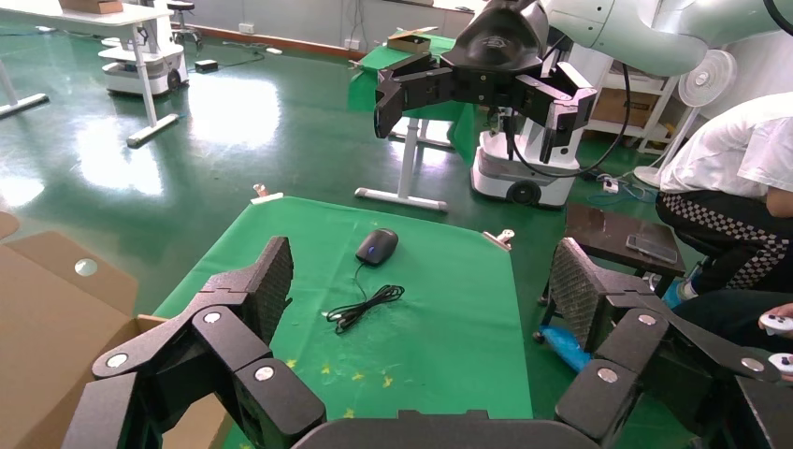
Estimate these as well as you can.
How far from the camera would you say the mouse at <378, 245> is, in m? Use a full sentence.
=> Seen from the camera, the mouse at <378, 245> lies at a depth of 0.812m.
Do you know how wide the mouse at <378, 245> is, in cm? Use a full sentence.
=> The mouse at <378, 245> is approximately 6.1cm in width.
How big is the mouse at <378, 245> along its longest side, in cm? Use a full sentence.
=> Lengthwise, the mouse at <378, 245> comes in at around 9.2cm.
